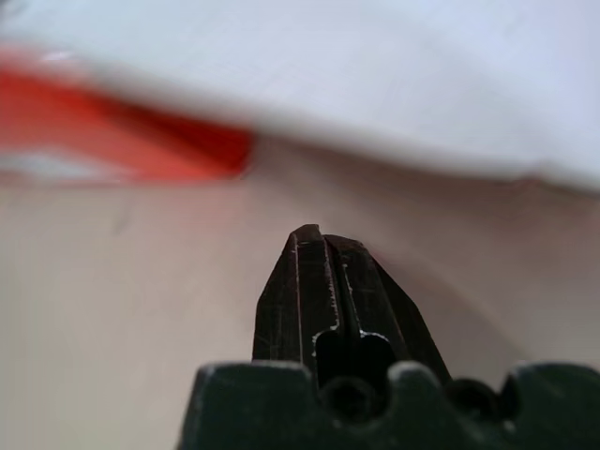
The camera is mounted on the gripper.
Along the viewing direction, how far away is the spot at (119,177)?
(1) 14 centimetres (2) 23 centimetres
(1)
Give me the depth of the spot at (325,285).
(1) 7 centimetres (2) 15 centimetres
(1)
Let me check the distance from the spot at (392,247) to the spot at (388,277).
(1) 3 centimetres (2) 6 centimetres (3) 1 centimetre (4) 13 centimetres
(1)
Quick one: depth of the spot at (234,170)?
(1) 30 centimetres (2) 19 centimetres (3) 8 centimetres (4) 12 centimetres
(4)
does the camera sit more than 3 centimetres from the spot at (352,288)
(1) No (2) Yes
(2)
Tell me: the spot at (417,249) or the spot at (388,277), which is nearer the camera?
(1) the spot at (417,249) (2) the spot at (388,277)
(2)
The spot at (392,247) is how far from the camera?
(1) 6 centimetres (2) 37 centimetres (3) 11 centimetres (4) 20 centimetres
(3)
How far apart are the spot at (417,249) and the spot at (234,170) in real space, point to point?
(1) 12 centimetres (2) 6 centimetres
(2)
